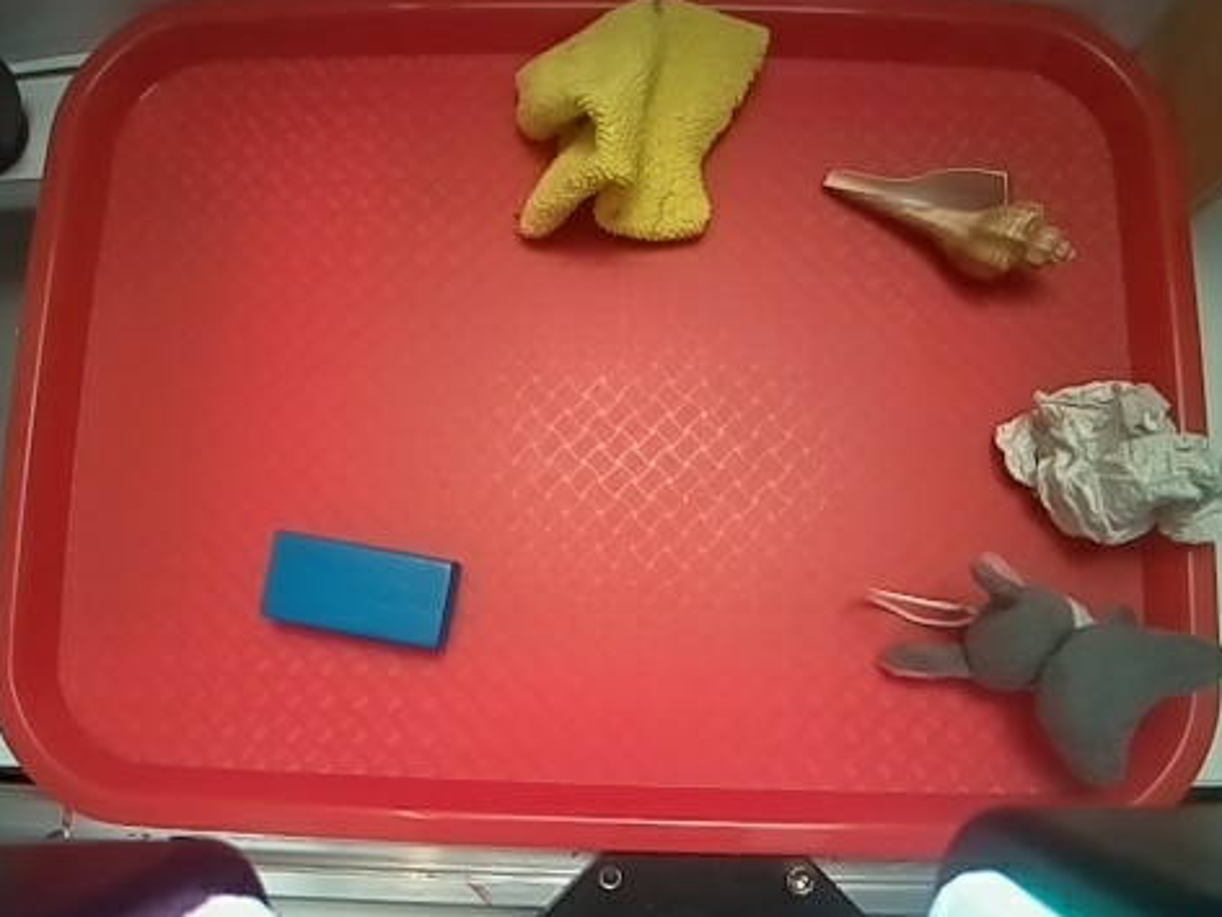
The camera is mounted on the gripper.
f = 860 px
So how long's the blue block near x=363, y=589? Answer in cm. 6.9 cm
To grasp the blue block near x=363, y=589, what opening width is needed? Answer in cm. 3.1 cm
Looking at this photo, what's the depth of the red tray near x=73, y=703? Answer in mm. 310 mm
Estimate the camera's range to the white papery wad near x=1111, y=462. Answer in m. 0.280 m
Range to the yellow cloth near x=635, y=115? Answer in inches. 11.9 in
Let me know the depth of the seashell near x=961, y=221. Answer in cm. 30.7 cm
